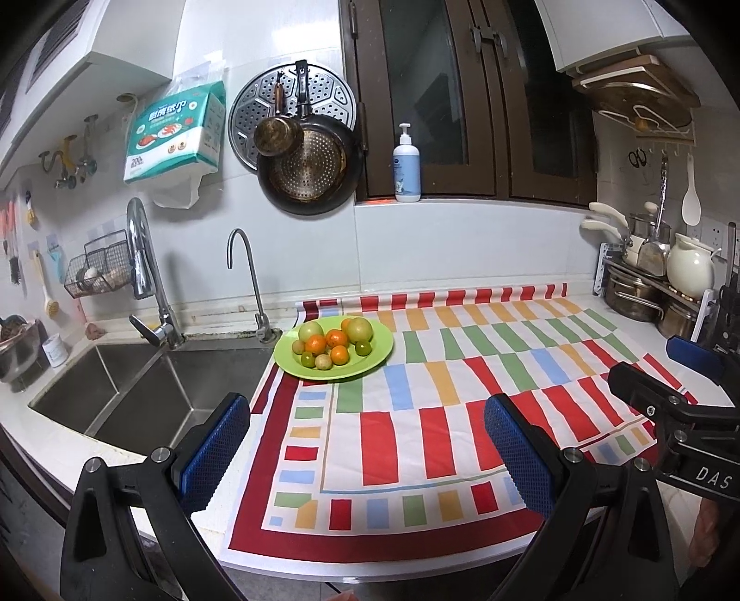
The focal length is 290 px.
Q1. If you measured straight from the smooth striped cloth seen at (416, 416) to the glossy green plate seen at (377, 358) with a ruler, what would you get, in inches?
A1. Just about 5.2 in.

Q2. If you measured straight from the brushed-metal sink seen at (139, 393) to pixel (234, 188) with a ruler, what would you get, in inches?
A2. Just about 19.9 in.

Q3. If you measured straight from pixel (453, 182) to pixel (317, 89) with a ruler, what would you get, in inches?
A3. Just about 15.7 in.

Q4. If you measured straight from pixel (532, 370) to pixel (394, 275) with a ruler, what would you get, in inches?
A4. Just about 15.0 in.

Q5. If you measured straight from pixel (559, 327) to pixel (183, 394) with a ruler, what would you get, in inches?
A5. Just about 31.6 in.

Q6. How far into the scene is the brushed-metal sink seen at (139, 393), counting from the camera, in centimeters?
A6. The depth is 44.0 cm.

